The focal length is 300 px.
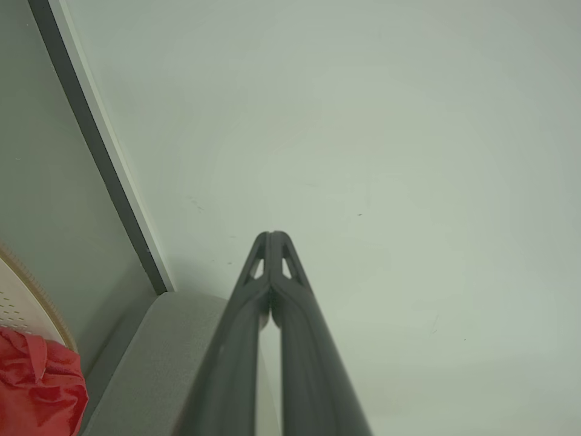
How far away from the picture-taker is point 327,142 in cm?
55.3

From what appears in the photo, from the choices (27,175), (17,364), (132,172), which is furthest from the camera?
(132,172)

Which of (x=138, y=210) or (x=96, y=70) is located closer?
(x=96, y=70)

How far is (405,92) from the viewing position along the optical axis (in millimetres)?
486

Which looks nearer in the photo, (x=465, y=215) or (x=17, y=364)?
(x=17, y=364)

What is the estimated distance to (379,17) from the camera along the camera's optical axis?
45.7 cm

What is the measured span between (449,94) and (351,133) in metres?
0.157

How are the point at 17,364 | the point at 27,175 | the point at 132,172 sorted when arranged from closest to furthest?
1. the point at 17,364
2. the point at 27,175
3. the point at 132,172

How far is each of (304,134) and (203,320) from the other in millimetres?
464

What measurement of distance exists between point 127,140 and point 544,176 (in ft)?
2.526

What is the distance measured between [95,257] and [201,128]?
1.248ft

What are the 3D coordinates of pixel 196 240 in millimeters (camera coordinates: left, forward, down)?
(232, 712, 56)

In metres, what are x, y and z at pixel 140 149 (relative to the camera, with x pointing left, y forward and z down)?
(0.314, 0.595, -0.145)

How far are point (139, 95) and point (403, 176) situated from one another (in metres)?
0.514

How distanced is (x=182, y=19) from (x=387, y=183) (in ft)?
1.490

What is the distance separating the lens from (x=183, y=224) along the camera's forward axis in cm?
68.8

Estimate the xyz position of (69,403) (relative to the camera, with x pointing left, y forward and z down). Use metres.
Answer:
(0.306, 0.362, 0.258)

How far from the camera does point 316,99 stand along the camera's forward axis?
0.537m

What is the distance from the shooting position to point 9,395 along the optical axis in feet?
1.057

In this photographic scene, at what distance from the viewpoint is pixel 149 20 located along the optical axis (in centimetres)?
48.5

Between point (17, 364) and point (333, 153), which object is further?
point (333, 153)

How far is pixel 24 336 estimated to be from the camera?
34.4cm

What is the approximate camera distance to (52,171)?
525 millimetres
